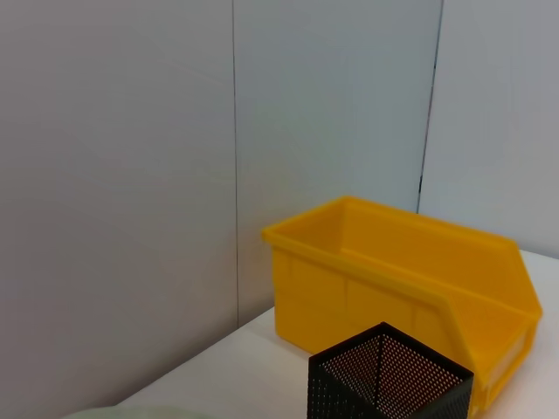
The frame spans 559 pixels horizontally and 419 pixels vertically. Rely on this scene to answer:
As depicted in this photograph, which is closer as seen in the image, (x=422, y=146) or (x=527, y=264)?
(x=527, y=264)

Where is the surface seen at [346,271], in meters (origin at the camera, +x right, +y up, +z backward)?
(0.060, -0.049, -0.440)

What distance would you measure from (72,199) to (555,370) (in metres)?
0.453

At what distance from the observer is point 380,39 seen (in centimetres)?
65.1

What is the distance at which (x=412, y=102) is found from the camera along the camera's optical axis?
0.757 meters

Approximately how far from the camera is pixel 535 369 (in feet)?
1.647

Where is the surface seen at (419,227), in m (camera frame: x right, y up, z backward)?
(0.145, -0.016, -0.530)

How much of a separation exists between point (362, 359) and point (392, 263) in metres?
0.209

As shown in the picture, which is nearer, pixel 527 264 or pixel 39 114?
pixel 39 114

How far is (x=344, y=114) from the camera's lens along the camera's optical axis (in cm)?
63.2

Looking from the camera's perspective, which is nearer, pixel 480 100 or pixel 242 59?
pixel 242 59

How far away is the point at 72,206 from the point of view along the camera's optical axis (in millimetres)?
394

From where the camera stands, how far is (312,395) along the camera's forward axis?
33.4cm

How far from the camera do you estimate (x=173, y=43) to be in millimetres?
424

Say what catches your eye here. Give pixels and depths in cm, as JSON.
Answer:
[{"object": "pen holder", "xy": [389, 384], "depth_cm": 37.6}, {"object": "trash can", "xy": [410, 289], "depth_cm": 40.2}]

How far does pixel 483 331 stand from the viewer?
1.650ft

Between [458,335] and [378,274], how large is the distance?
0.072 meters

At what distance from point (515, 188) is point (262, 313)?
16.50 inches
